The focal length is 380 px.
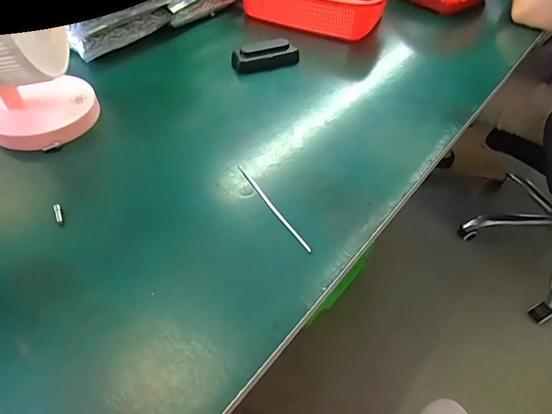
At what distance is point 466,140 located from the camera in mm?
1330

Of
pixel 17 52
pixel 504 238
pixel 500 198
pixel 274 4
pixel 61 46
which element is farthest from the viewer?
pixel 500 198

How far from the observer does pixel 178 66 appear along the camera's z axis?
711 millimetres

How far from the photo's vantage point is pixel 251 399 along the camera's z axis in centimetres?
96.0

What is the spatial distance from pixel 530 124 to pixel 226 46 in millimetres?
778

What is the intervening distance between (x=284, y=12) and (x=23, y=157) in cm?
48.5

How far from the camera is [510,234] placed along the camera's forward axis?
127.1 centimetres

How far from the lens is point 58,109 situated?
0.503m

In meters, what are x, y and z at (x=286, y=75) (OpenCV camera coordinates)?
(0.016, -0.216, 0.628)

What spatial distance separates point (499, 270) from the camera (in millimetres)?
1278

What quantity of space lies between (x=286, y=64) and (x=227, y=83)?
164mm

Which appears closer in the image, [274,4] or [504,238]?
[274,4]

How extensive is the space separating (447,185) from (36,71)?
1.396 m

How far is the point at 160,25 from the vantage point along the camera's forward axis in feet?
2.162

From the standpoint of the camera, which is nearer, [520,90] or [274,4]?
[274,4]

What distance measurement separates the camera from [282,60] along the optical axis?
61.3 centimetres

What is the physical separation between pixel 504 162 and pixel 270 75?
1146 millimetres

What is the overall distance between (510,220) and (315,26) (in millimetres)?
977

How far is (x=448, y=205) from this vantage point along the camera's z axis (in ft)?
4.945

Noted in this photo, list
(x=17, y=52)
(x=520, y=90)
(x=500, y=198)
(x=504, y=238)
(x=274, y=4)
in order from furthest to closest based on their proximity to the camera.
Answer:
1. (x=500, y=198)
2. (x=504, y=238)
3. (x=520, y=90)
4. (x=274, y=4)
5. (x=17, y=52)

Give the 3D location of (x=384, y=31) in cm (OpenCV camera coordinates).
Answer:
(25.5, -41.3, 89.9)

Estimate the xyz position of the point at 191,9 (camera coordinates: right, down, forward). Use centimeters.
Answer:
(-15.3, -35.6, 68.7)

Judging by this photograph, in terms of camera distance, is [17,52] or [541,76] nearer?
[17,52]
